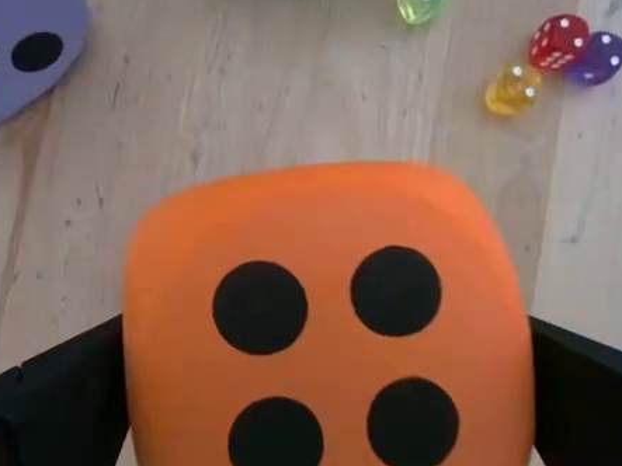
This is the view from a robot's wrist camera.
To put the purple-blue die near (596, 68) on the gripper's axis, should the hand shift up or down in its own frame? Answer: up
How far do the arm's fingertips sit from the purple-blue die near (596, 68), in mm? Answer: 146 millimeters
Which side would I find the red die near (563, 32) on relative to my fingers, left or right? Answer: right
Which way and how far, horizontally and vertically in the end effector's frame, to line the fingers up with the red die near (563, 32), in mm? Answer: right: 93 millimeters, then up: 72 millimeters
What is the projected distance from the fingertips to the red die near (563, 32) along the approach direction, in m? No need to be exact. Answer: 0.08 meters
